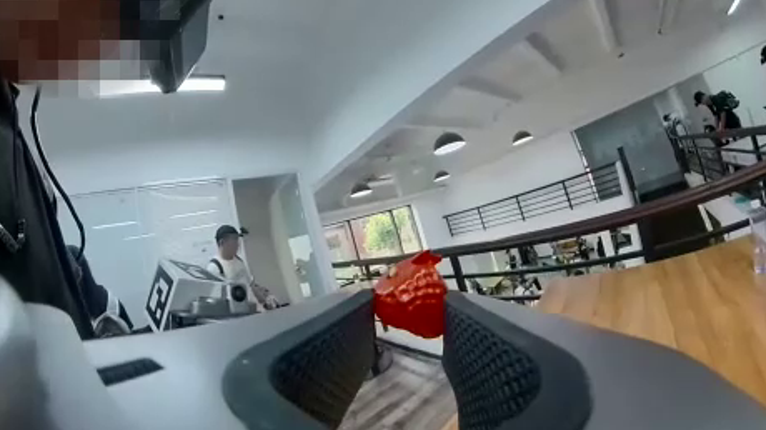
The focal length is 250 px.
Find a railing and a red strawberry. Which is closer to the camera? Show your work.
Railing: at (628, 220), depth ≈ 66.6 cm
Red strawberry: at (412, 295), depth ≈ 10.0 cm
Comparison: 10.0 < 66.6
Closer: red strawberry
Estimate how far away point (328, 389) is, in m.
0.07
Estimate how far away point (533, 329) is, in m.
0.07
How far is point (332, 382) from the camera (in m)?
0.07
